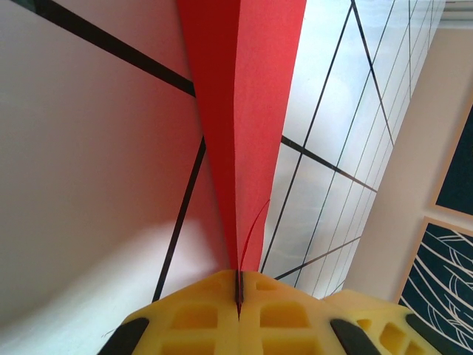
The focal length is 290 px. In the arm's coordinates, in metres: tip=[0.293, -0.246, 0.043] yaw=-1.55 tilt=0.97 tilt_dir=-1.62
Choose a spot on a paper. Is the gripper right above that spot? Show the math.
Paper: at (244, 111)
Where the gripper would land: (166, 244)
Offset right in the image ≈ 0.038 m
Offset up in the image ≈ 0.044 m
Image right, in the arm's axes = (cos(yaw), sin(yaw)) = (cos(-1.55), sin(-1.55)) = (0.021, -1.000)
Image up, in the arm's axes = (-sin(yaw), cos(yaw)) = (1.000, 0.021)
Move = offset right * image right + offset up * image up = 0.038 * (0.021, -1.000) + 0.044 * (1.000, 0.021) = (0.045, -0.037) m
New position = tip + move = (0.293, -0.246) + (0.045, -0.037) = (0.338, -0.283) m
Distance to move = sqrt(0.045^2 + (-0.037)^2) = 0.058 m
Lined up (within 0.02 m)? 0.058 >= 0.02, so no
